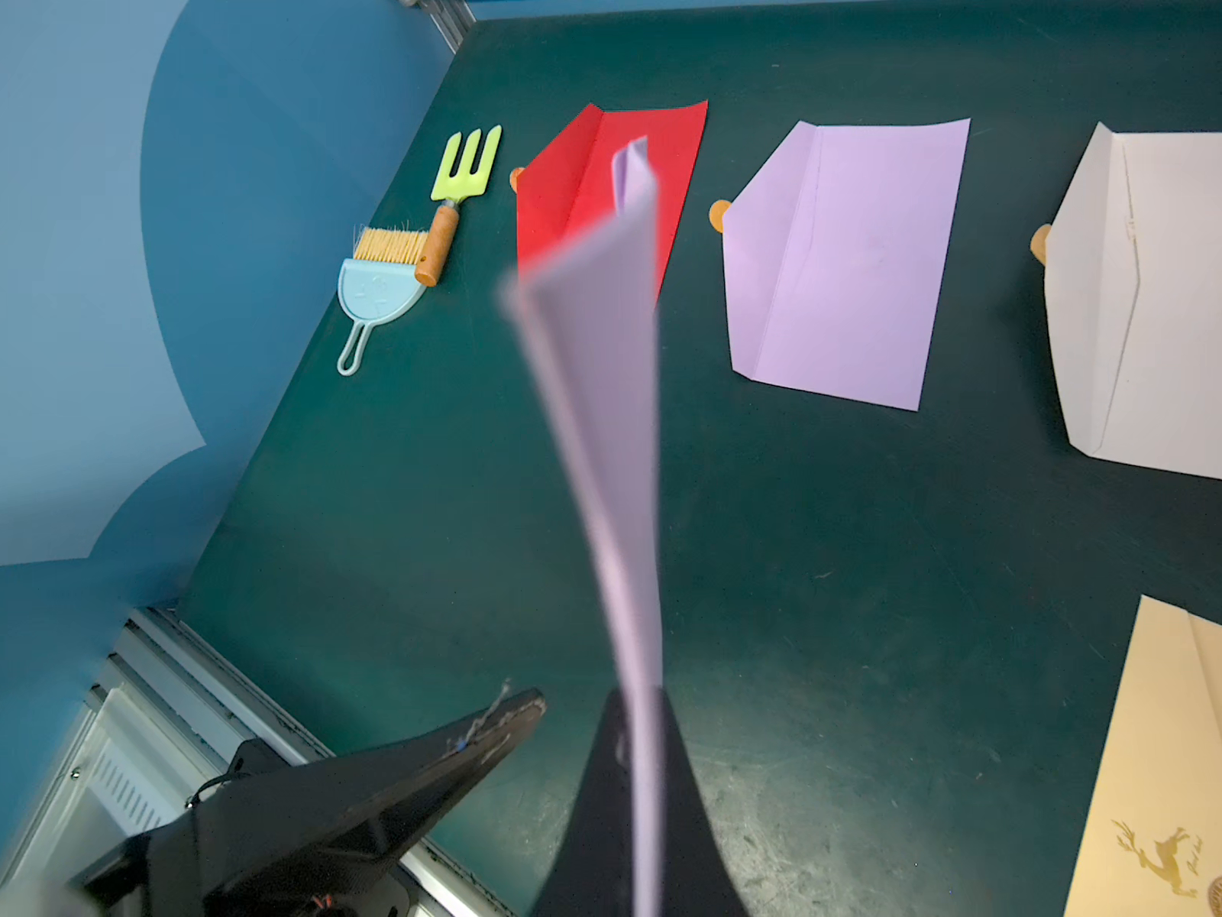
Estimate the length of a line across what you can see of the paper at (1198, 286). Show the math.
Physical span ≈ 22.2 cm
Opposite edges: (1198, 134), (1198, 474)
Span in the image = 474 - 134 = 340 px
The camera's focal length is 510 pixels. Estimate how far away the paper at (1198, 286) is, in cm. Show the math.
Depth = focal length * physical span / span in the image = 510 * 22.2 / 340 = 33.3 cm
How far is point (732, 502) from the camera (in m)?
0.367
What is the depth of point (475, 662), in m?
0.392
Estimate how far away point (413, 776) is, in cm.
14.3
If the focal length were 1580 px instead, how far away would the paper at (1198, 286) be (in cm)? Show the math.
Depth = focal length * physical span / span in the image = 1580 * 22.2 / 340 = 103.2 cm
